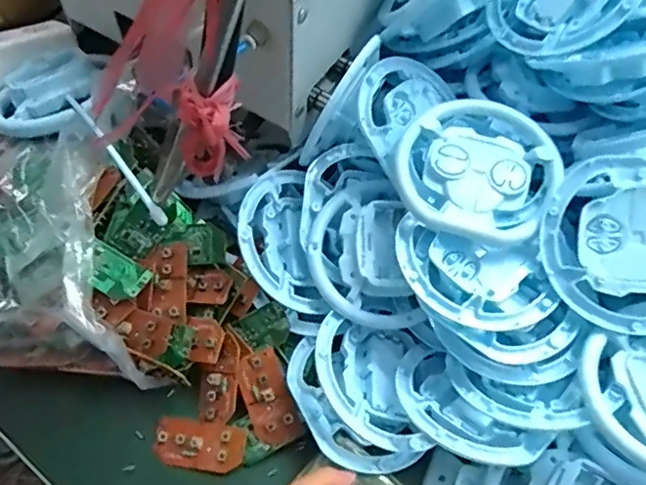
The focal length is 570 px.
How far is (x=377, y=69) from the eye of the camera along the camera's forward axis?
15.59 inches

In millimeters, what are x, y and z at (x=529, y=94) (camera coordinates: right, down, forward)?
(146, -105, 407)

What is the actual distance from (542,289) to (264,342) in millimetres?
184

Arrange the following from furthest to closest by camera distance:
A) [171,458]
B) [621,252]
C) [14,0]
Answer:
[14,0]
[171,458]
[621,252]

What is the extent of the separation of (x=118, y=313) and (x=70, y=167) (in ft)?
0.326

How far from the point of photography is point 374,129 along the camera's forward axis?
38.1 centimetres

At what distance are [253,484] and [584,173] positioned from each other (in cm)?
28.2

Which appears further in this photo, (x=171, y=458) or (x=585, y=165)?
(x=171, y=458)

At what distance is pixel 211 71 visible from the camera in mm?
214

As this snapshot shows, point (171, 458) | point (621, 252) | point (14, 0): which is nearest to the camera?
point (621, 252)

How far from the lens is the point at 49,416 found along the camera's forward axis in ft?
1.281

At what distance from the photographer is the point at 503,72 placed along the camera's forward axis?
0.429 m

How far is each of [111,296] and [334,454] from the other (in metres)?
0.177

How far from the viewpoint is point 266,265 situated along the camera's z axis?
0.391 metres

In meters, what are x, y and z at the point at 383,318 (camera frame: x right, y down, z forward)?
(0.040, 0.050, 0.383)

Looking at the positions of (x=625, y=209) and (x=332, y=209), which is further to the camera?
(x=332, y=209)

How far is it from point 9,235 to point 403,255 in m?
0.256

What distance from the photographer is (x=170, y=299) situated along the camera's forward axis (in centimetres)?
39.9

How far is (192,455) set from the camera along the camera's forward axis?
37.7cm

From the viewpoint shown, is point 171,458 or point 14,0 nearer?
point 171,458

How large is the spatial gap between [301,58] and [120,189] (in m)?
0.159

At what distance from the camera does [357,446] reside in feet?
1.197

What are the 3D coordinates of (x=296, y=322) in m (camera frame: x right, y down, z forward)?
(-0.018, 0.056, 0.403)
